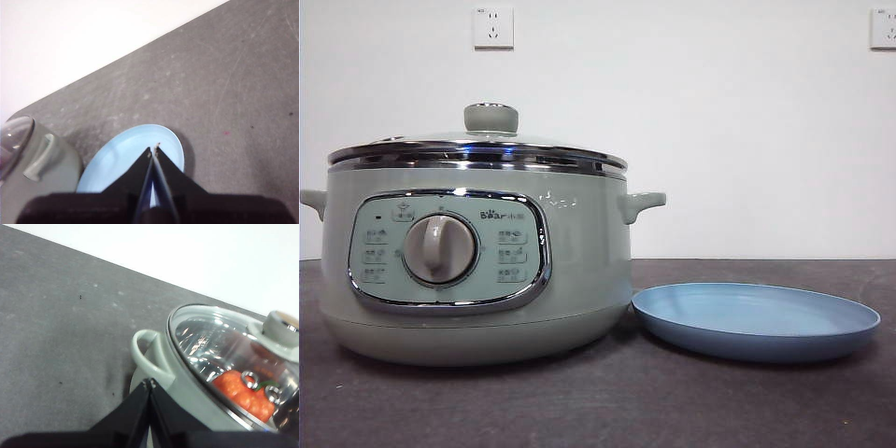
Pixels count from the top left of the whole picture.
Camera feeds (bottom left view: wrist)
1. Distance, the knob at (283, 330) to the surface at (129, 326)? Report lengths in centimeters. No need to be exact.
32 centimeters
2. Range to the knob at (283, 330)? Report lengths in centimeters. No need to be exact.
25 centimeters
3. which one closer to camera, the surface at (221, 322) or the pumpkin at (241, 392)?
The pumpkin at (241, 392)
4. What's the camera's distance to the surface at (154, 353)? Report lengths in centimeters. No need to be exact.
26 centimeters
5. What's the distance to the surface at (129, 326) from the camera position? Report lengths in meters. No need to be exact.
0.51 meters
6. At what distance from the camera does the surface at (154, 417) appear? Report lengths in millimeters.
100 millimeters
